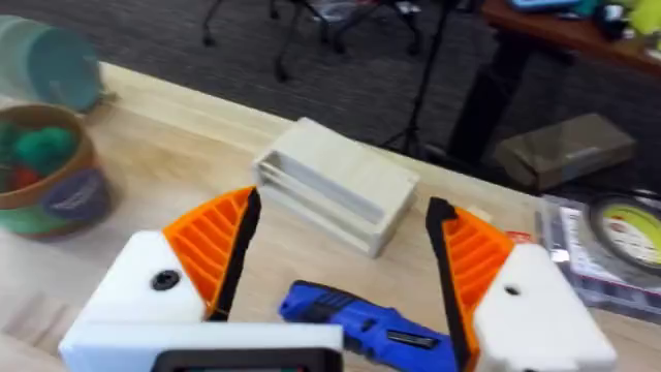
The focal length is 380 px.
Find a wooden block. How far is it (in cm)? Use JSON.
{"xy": [338, 184], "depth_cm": 45.7}
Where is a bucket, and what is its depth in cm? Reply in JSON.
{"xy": [52, 208], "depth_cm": 39.8}
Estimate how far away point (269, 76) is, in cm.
213.0
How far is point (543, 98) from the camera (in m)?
2.20
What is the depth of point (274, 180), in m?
0.49
